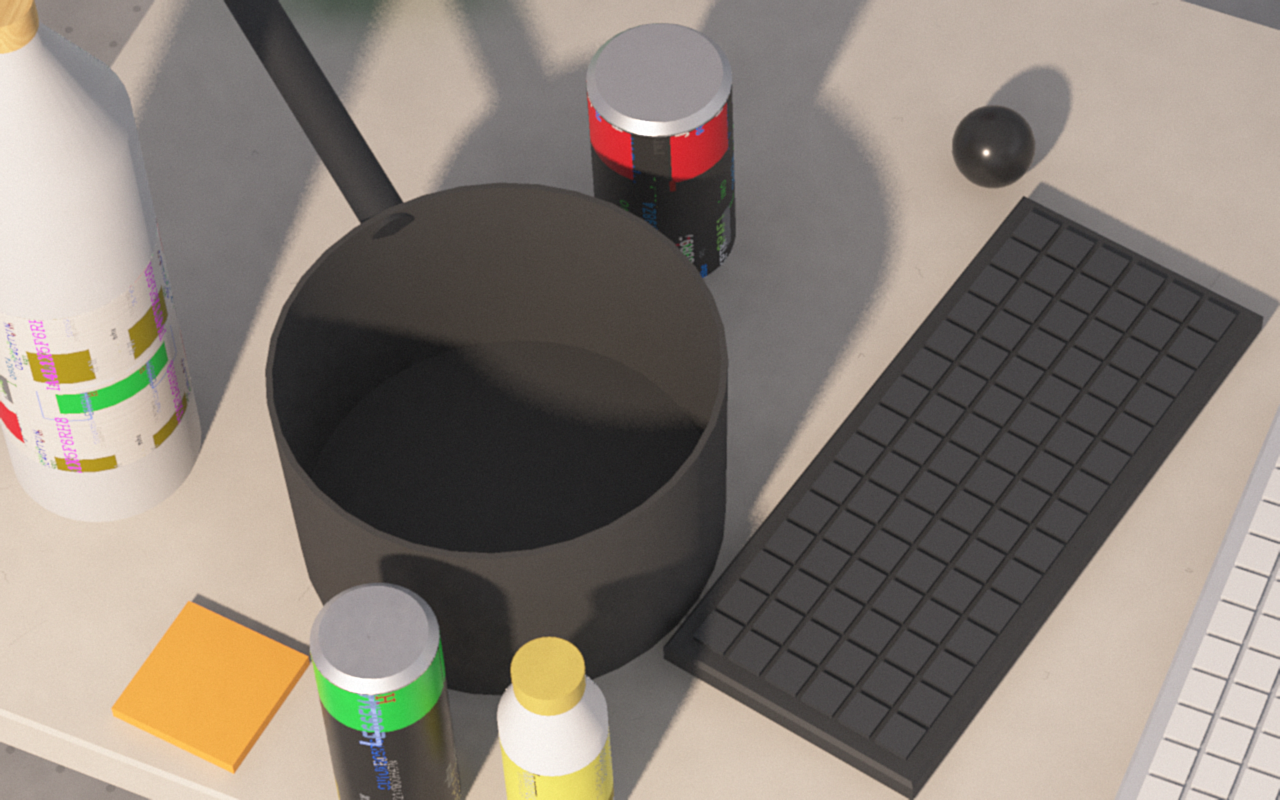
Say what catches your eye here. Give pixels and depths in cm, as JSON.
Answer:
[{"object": "keyboard", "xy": [963, 496], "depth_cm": 182.5}, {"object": "can", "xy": [384, 696], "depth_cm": 164.7}]

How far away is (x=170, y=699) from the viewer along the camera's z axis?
1.790 metres

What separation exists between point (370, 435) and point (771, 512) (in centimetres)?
19.1

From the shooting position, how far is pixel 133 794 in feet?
9.392

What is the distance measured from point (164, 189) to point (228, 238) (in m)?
0.045

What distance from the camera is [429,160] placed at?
77.53 inches

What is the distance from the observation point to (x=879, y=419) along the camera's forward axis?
6.074 ft

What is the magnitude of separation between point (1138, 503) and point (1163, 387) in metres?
0.056

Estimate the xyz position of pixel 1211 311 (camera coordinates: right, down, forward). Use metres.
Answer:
(0.264, -0.041, 1.880)

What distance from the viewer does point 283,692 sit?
1790 mm

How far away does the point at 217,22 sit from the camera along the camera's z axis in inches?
79.71

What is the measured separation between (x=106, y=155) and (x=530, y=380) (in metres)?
0.287

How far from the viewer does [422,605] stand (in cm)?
166.5

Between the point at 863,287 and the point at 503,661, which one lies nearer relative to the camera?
the point at 503,661

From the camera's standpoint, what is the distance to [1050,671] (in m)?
1.791

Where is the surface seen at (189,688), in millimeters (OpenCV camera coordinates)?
(-198, 127, 1793)

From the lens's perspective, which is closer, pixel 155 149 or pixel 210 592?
pixel 210 592

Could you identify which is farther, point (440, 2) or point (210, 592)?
point (440, 2)
